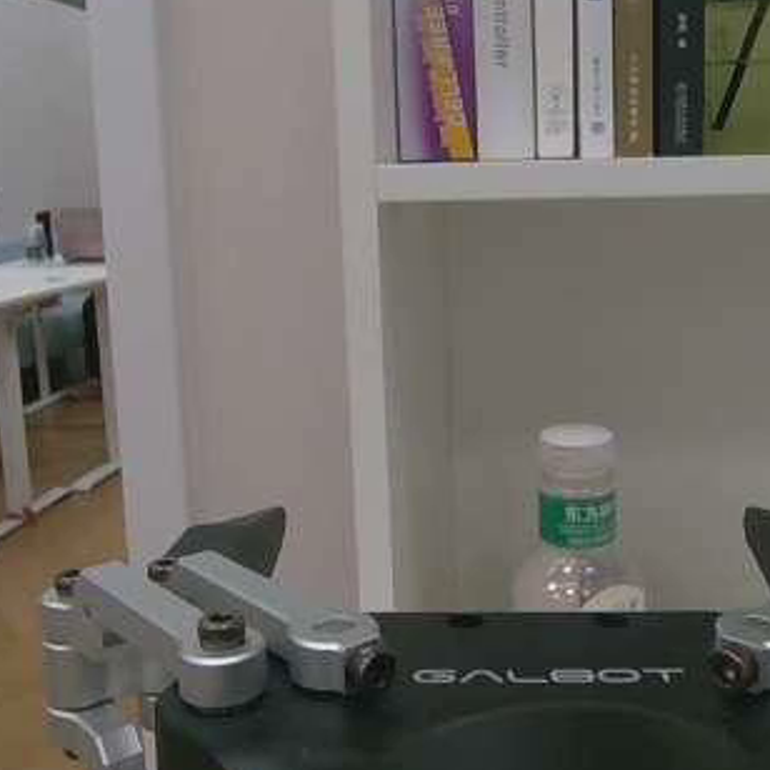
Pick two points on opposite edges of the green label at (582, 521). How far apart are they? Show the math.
Physical size: about 3.8 cm
Edge pixels: (541, 521), (616, 521)
Apparent size = 616 - 541 = 75 px
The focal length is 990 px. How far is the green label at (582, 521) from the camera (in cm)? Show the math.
Depth = focal length * physical size / apparent size = 990 * 3.8 / 75 = 50.2 cm
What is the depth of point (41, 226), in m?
4.391
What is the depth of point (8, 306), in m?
2.968
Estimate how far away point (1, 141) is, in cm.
506.3
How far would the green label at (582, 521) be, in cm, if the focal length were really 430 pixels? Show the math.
Depth = focal length * physical size / apparent size = 430 * 3.8 / 75 = 21.8 cm
